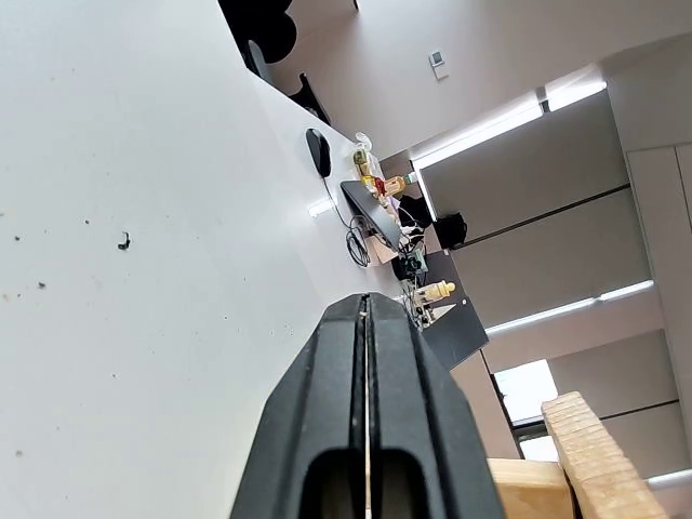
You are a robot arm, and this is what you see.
[INFO] direct distance the surface at 374,194–the surface at 321,154: 50 centimetres.
[INFO] camera range to the surface at 317,234: 57 centimetres.
[INFO] the surface at 141,345 camera distance: 20 centimetres.
[INFO] distance from camera to the surface at 321,154: 71 centimetres.
[INFO] the surface at 414,355 depth: 7 centimetres.
[INFO] the surface at 49,347 depth estimate: 16 centimetres.
[INFO] closer to viewer the surface at 374,194 vs the surface at 181,331: The surface at 181,331.
[INFO] estimated 3D distance, the surface at 49,347 to the surface at 317,234: 44 centimetres.
